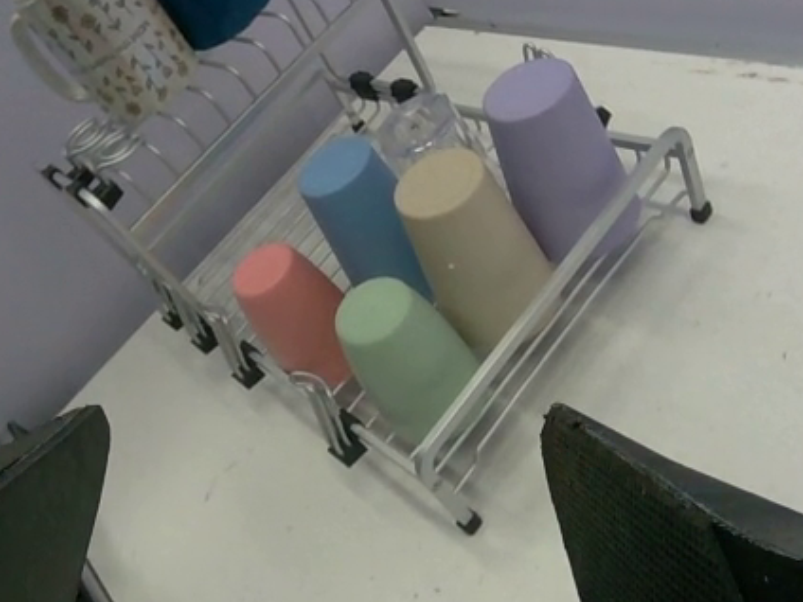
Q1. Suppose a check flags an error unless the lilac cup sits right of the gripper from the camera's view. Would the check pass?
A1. yes

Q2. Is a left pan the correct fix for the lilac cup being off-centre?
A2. no

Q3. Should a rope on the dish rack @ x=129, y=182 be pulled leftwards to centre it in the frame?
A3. no

